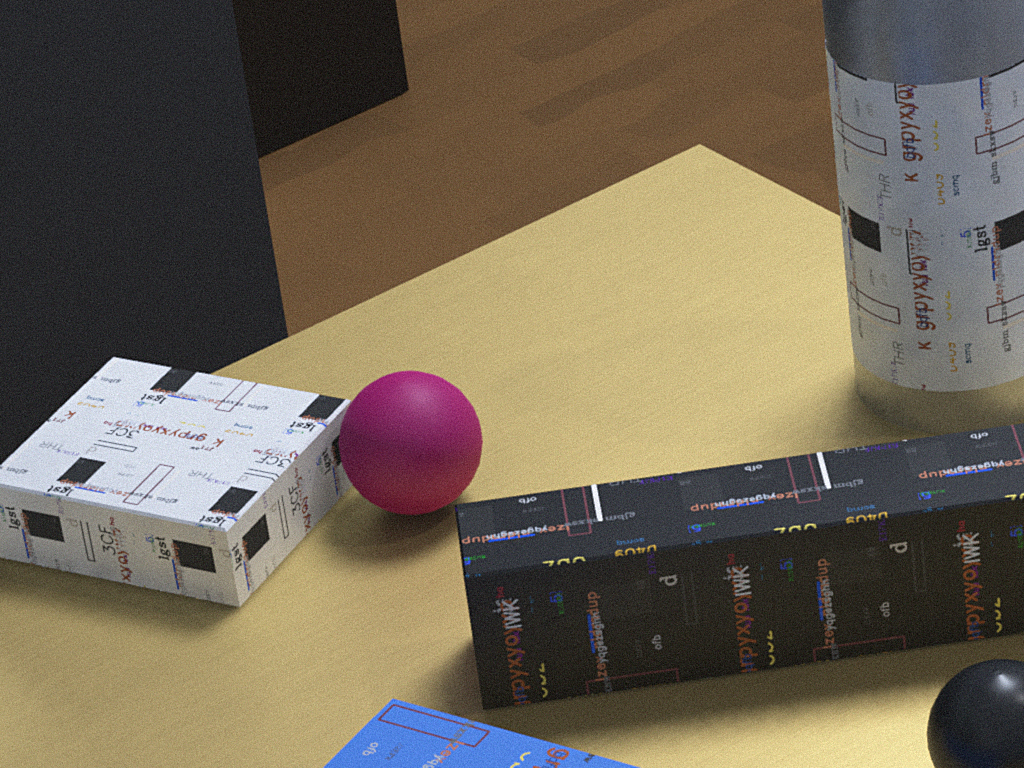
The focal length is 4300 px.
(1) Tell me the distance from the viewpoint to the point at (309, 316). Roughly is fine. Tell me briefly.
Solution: Maybe 2.7 m.
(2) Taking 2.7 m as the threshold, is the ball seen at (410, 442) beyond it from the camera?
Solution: no
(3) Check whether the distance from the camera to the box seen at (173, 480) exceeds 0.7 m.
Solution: yes
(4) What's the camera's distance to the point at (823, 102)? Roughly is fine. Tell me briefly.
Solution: 2.9 m.
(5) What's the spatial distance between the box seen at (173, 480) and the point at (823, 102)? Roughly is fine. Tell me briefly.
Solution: Estimated: 1.7 m.
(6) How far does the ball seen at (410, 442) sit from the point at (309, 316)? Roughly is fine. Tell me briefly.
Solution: ~1.5 m
